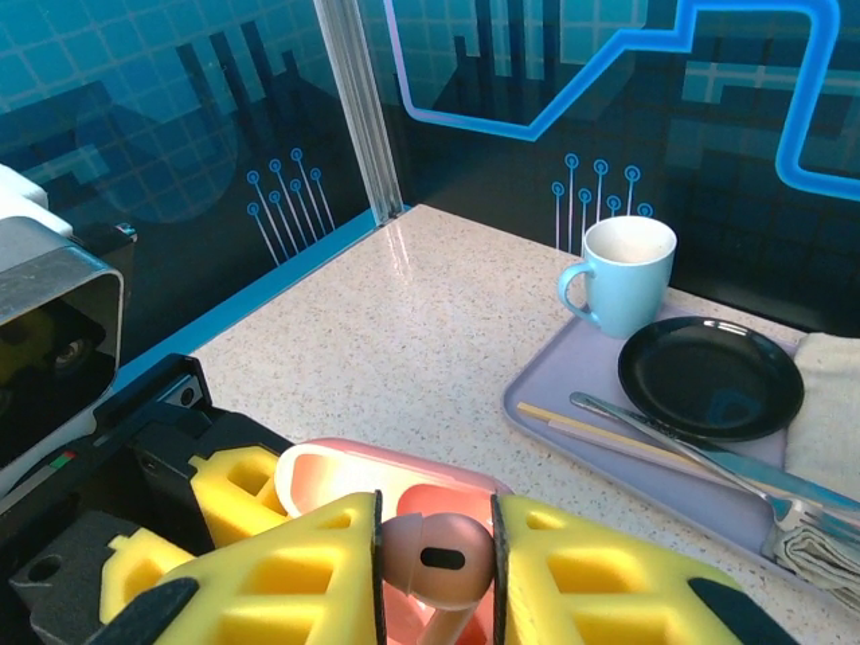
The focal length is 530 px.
Q: Suppose the camera faces due south. Is the blue mug on the west or east side of the pink earbud at (437, 556)?
A: west
Q: First claim: the blue mug is nearer the camera than the pink earbud at (437, 556). Second claim: the pink earbud at (437, 556) is nearer the camera than the blue mug. Which is true, the first claim or the second claim?
A: the second claim
Q: From which side of the photo should a sideways-moving cover start so that the pink earbud at (437, 556) stays visible longer than the blue mug, left or right?
A: right
Q: If the blue mug gets picked up only if it is not closer to the camera than the pink earbud at (437, 556), does the blue mug get picked up?
A: yes
